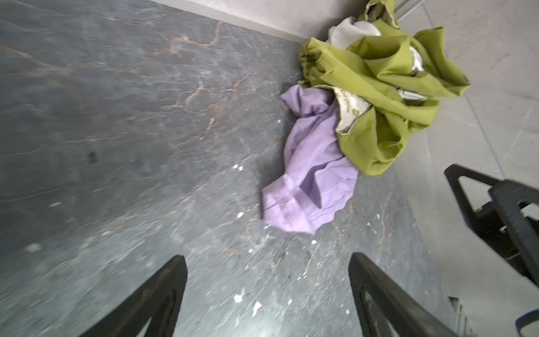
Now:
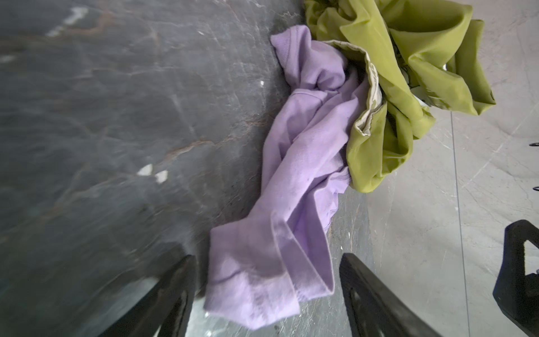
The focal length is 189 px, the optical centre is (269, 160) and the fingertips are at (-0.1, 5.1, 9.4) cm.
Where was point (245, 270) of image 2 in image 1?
[278, 203]
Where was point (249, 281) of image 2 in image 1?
[281, 208]
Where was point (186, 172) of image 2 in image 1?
[249, 166]
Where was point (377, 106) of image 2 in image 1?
[362, 112]
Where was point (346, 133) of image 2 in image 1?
[332, 136]
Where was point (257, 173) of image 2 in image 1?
[282, 167]
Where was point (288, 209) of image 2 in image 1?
[298, 178]
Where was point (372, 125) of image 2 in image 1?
[356, 127]
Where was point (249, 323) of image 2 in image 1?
[283, 227]
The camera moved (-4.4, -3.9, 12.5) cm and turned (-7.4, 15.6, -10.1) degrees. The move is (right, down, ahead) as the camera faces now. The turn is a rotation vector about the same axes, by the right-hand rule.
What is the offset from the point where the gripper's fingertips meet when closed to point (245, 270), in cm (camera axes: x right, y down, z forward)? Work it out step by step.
Match in image 1: (278, 203)
Lens distortion: small
With the camera's turn undone = (278, 203) rotated by (7.4, -15.6, 10.1) degrees = (221, 175)
Disparity in y = 175 - 270 = -95 px
Pixels from centre = 175 - 160 = 15 px
Depth = (focal length * move down - pixels from centre * move ahead) / disparity = (189 * (-3.9) - 15 * 12.5) / (-95) = (-737.1 - 187.5) / (-95) = -924.6 / (-95) = 9.7 cm
Right of the camera ~ -1.2 cm
Down from the camera ~ 5.3 cm
From the fingertips = (right, down, depth) - fingertips = (-1.2, 5.3, 9.7) - (-0.1, 5.1, 9.4) = (-1.1, 0.2, 0.3) cm
If I closed now, would that point be between the fingertips? yes
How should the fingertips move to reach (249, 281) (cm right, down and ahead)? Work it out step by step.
Match in image 1: (281, 208)
Lens distortion: small
With the camera's turn undone = (281, 208) rotated by (7.4, -15.6, 10.1) degrees = (223, 180)
Disparity in y = 180 - 281 = -101 px
Pixels from centre = 180 - 160 = 20 px
Depth = (focal length * move down - pixels from centre * move ahead) / disparity = (189 * (-3.9) - 20 * 12.5) / (-101) = (-737.1 - 250) / (-101) = -987.1 / (-101) = 9.8 cm
Right of the camera ~ -1.0 cm
Down from the camera ~ 5.9 cm
From the fingertips = (right, down, depth) - fingertips = (-1.0, 5.9, 9.8) - (-0.1, 5.1, 9.4) = (-0.9, 0.8, 0.4) cm
If I closed now, would that point be between the fingertips? yes
